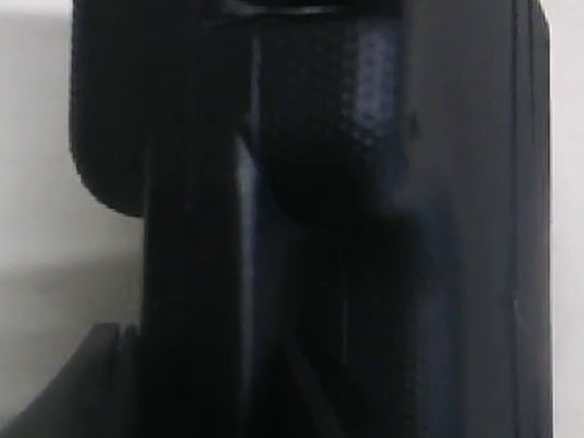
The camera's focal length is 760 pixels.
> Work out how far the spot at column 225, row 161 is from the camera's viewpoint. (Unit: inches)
Around 4 in.
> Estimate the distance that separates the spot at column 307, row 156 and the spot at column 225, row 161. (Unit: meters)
Around 0.01 m.
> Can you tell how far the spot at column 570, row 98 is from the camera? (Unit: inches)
Around 14 in.
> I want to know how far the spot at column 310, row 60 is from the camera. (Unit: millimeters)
Around 102 mm.
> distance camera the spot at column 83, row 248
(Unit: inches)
Around 10 in.
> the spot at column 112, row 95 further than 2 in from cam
Yep.
